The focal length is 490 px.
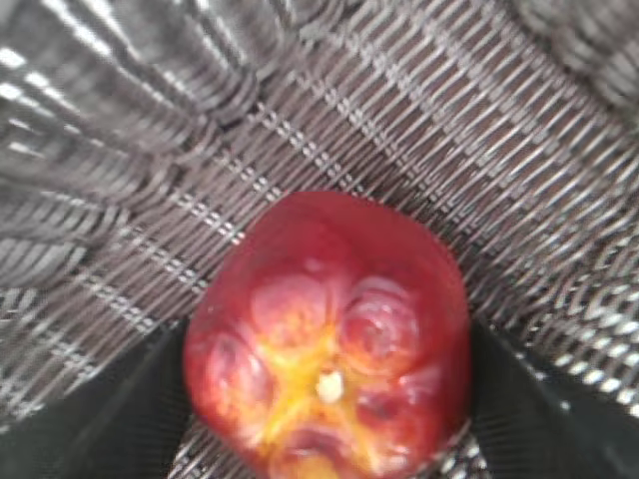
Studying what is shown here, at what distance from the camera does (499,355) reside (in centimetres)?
10.1

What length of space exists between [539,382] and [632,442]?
19mm

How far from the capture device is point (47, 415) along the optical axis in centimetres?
7.7

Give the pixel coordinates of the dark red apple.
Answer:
[329,339]

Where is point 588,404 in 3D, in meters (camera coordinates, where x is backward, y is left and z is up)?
(-0.081, -0.044, -0.030)

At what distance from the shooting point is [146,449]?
3.64 inches

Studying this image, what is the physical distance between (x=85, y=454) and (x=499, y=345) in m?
0.077

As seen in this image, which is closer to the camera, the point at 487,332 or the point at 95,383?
the point at 95,383

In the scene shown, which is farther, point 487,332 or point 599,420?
point 487,332

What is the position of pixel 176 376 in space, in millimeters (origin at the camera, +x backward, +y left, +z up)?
(-106, 31, -33)

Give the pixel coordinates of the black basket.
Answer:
(418, 121)

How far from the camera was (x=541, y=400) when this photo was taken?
0.277 feet

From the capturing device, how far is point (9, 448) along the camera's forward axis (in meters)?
0.068

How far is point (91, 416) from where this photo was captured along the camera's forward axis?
7.7 centimetres

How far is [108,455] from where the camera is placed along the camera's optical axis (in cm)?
7.7

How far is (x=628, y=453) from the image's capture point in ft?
0.220
